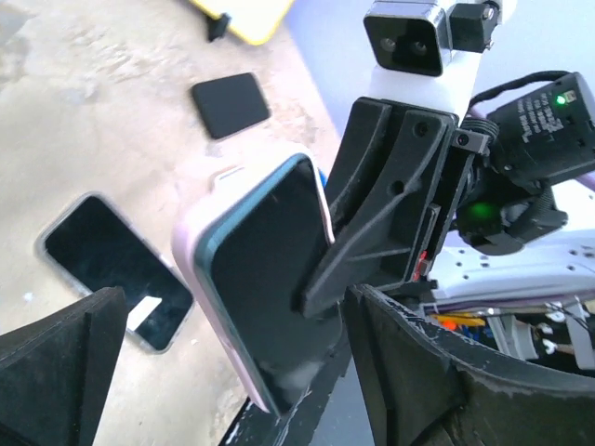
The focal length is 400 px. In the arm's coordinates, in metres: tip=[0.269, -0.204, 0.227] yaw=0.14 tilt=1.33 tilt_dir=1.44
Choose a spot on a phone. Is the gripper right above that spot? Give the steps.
Phone: at (91, 245)
Where the gripper would land: (219, 297)
Error right in the picture: about 0.036 m, ignoring height (the point only appears left of the landing spot because of the viewpoint)
Error up in the picture: about 0.077 m
Picture right, in the arm's axes = (cos(yaw), sin(yaw)) = (cos(0.14), sin(0.14)) = (0.990, 0.140)
Picture up, in the arm's axes = (-sin(yaw), cos(yaw)) = (-0.140, 0.990)
Move = error right * picture right + error up * picture up = 0.036 * (0.990, 0.140) + 0.077 * (-0.140, 0.990) = (0.025, 0.081) m
Goal = tip + move = (0.269, -0.204) + (0.025, 0.081) = (0.294, -0.123) m
Distance to move = sqrt(0.025^2 + 0.081^2) = 0.085 m
Lined up (within 0.02 m)? 0.085 >= 0.02, so no
